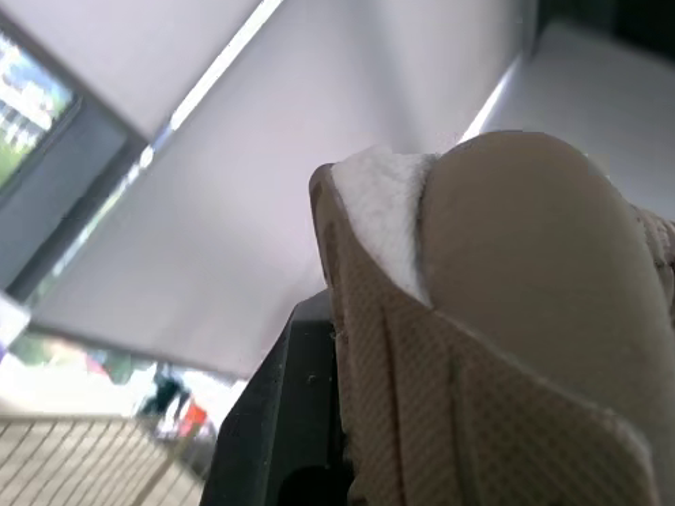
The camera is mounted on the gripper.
<question>What depth would a depth sensor at the camera report for the shoe located at (524, 385)? I need it in cm. Return JSON.</question>
<answer>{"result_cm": 5.6}</answer>
<question>How much distance separates the camera from the spot at (470, 227)? I need it in cm. Return JSON.</question>
<answer>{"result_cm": 6.7}</answer>
<question>Between the spot at (438, 215) and the shoe located at (524, 385), what's the distance? I need it in cm. Return JSON.</question>
<answer>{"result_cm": 2.4}</answer>
<question>what depth is the spot at (332, 392) at
I need it in cm. Return JSON.</question>
<answer>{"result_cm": 6.7}</answer>
<question>Need depth of the spot at (453, 178) from the camera. I need it in cm. Return JSON.</question>
<answer>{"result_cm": 7.2}</answer>
